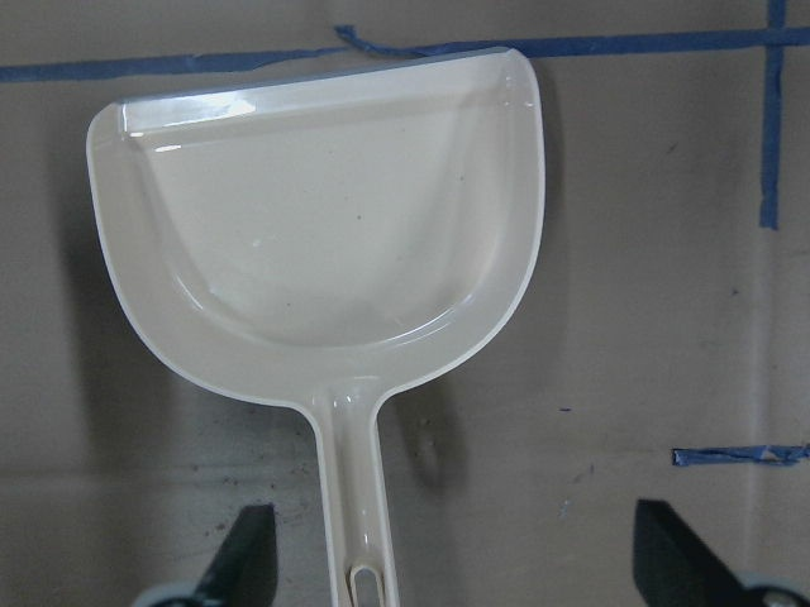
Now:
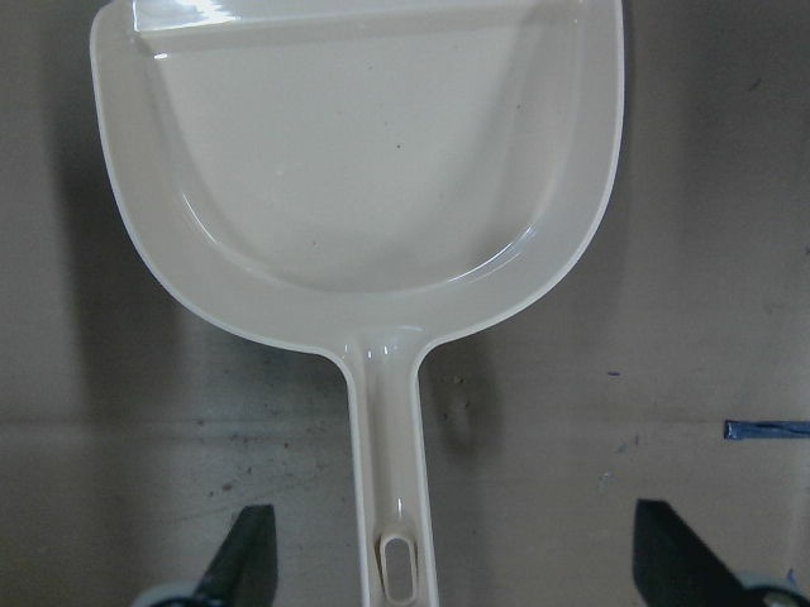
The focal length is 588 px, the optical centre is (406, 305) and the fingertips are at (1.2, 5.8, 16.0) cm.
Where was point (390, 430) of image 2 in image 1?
[355, 471]
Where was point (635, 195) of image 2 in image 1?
[573, 249]
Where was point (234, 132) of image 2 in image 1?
[215, 211]
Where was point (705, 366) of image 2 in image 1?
[649, 399]
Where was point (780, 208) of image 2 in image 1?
[704, 254]
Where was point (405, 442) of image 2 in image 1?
[368, 482]
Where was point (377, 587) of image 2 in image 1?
out of view
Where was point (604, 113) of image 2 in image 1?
[531, 183]
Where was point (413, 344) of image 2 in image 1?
[373, 393]
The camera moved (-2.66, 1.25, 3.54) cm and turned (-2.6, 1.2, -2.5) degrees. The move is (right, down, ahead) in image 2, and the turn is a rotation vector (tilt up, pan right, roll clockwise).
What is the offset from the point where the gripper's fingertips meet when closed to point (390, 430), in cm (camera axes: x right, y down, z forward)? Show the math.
Same point in image 1: (355, 471)
Lens distortion: small
Without the rotation = (355, 471) rotated by (2.6, -1.2, 2.5) degrees = (337, 440)
Disparity in x = 337 - 390 = -53 px
Pixels from centre = 337 - 406 = -69 px
Depth = (focal length * move right - pixels from centre * move ahead) / disparity = (588 * (-2.66) - (-69) * 3.54) / (-53) = (-1564.08 - (-244.26)) / (-53) = -1319.82 / (-53) = 24.9 cm
Right of the camera = (x - centre x) * depth / focal length = (390 - 406) * 24.9 / 588 = -0.7 cm
Down from the camera = (y - centre y) * depth / focal length = (430 - 305) * 24.9 / 588 = 5.3 cm
From the fingertips = (right, down, depth) - fingertips = (-0.7, 5.3, 24.9) - (1.2, 5.8, 16.0) = (-1.9, -0.5, 8.9) cm
If I closed now, would that point be between the fingertips? no
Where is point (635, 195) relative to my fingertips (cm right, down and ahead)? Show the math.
Same point in image 1: (573, 249)
Lens distortion: small
Without the rotation = (573, 249) rotated by (2.6, -1.2, 2.5) degrees = (563, 229)
Disparity in x = 563 - 635 = -72 px
Pixels from centre = 563 - 406 = 157 px
Depth = (focal length * move right - pixels from centre * move ahead) / disparity = (588 * (-2.66) - 157 * 3.54) / (-72) = (-1564.08 - 555.78) / (-72) = -2119.86 / (-72) = 29.4 cm
Right of the camera = (x - centre x) * depth / focal length = (635 - 406) * 29.4 / 588 = 11.4 cm
Down from the camera = (y - centre y) * depth / focal length = (195 - 305) * 29.4 / 588 = -5.5 cm
From the fingertips = (right, down, depth) - fingertips = (11.4, -5.5, 29.4) - (1.2, 5.8, 16.0) = (10.2, -11.3, 13.4) cm
If I closed now, would that point be between the fingertips? no
